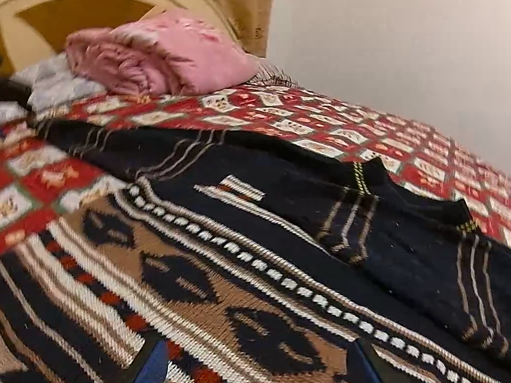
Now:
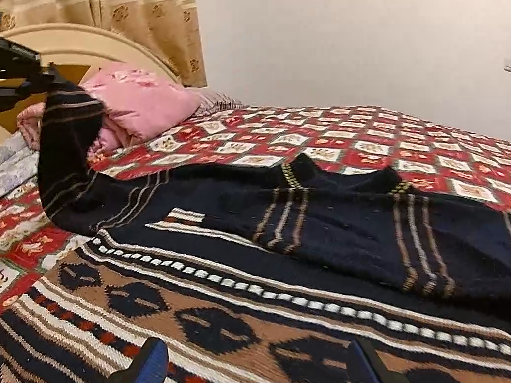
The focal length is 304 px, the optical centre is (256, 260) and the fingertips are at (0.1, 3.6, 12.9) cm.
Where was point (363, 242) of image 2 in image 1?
[425, 272]
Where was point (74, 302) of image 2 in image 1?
[96, 262]
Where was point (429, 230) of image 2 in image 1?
[487, 278]
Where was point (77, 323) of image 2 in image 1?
[98, 293]
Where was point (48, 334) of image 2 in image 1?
[57, 299]
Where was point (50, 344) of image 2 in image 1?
[58, 313]
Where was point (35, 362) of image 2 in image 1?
[35, 333]
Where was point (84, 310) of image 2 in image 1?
[109, 277]
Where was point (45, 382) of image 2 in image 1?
[45, 365]
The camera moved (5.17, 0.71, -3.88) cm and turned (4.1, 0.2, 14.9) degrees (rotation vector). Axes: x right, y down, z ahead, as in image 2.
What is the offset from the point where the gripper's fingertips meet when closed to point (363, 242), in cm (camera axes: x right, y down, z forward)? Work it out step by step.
Same point in image 1: (425, 272)
Lens distortion: too large to triangulate
Depth ~ 28.6 cm
Right of the camera ~ 10.6 cm
Down from the camera ~ -1.7 cm
From the fingertips = (right, down, depth) - fingertips = (10.6, -1.7, 28.6) - (0.1, 3.6, 12.9) = (10.5, -5.3, 15.7) cm
Would the fingertips close on that exact spot? no
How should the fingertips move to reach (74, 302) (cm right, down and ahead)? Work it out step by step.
Same point in image 1: (96, 262)
Lens distortion: too large to triangulate
Depth ~ 22.7 cm
Right of the camera ~ -15.7 cm
Down from the camera ~ 3.7 cm
From the fingertips = (right, down, depth) - fingertips = (-15.7, 3.7, 22.7) - (0.1, 3.6, 12.9) = (-15.8, 0.1, 9.8) cm
Would the fingertips close on that exact spot? no
